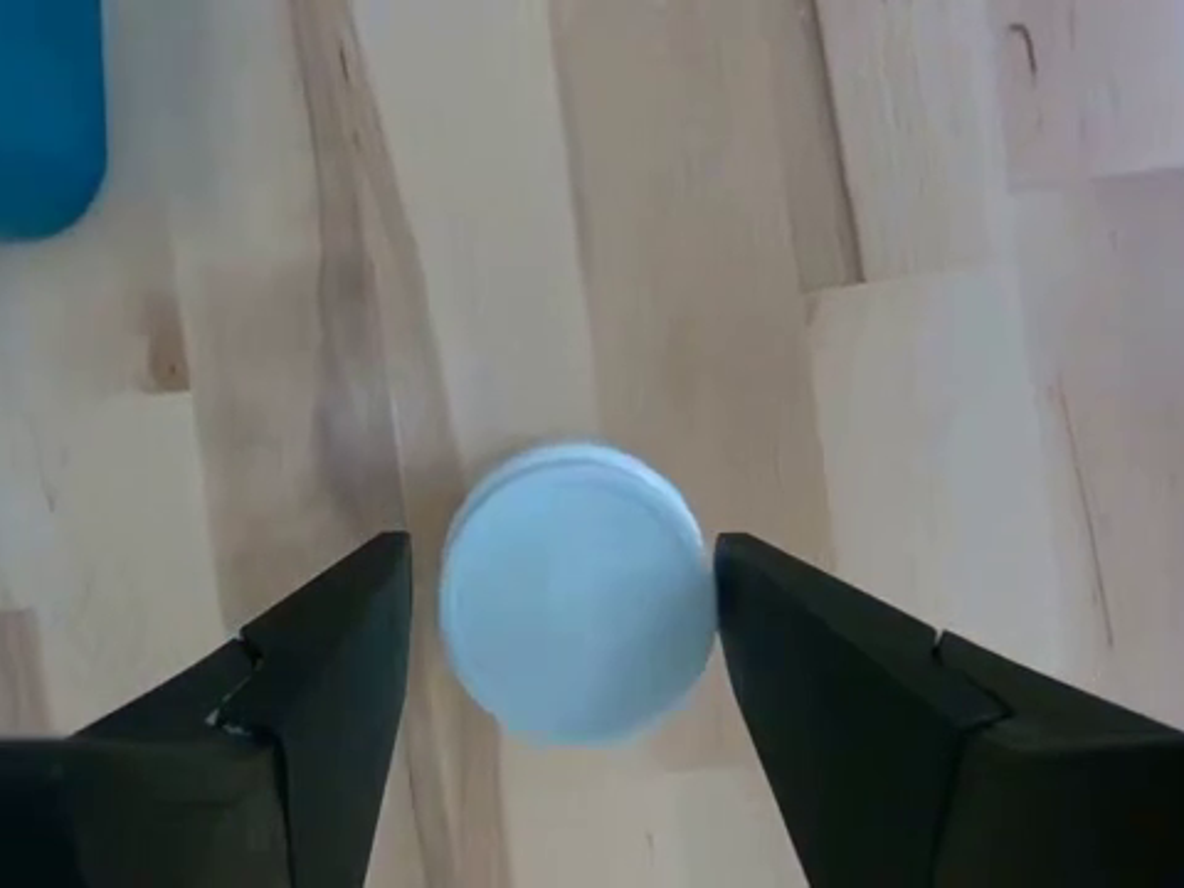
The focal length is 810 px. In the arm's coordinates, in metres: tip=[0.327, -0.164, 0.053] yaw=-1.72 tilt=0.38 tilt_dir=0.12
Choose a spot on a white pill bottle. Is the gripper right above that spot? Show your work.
White pill bottle: pixel (575, 622)
Spot straight below the gripper: (579, 579)
Error right in the picture ≈ 0.000 m
Error up in the picture ≈ -0.005 m
Picture right, in the arm's axes = (cos(yaw), sin(yaw)) = (cos(-1.72), sin(-1.72)) = (-0.149, -0.989)
Picture up, in the arm's axes = (-sin(yaw), cos(yaw)) = (0.989, -0.149)
Move = error right * picture right + error up * picture up = 0.000 * (-0.149, -0.989) + (-0.005) * (0.989, -0.149) = (-0.005, 0.001) m
Target = tip + move = (0.327, -0.164) + (-0.005, 0.001) = (0.322, -0.163) m
Length of the move = sqrt((-0.005)^2 + 0.001^2) = 0.005 m
Lined up (within 0.02 m)? 0.005 < 0.02, so yes
